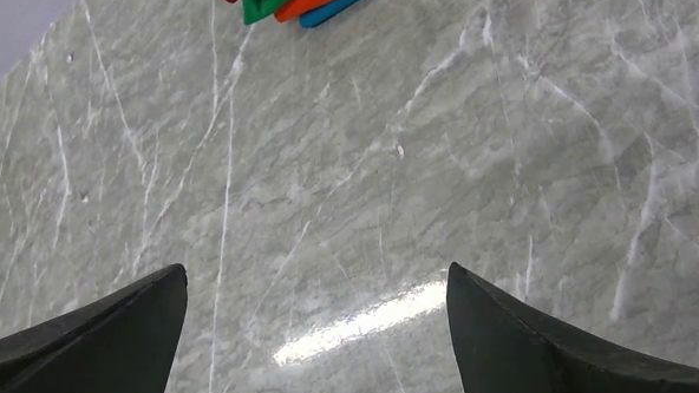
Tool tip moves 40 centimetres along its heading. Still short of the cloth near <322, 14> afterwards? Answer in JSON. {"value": false}
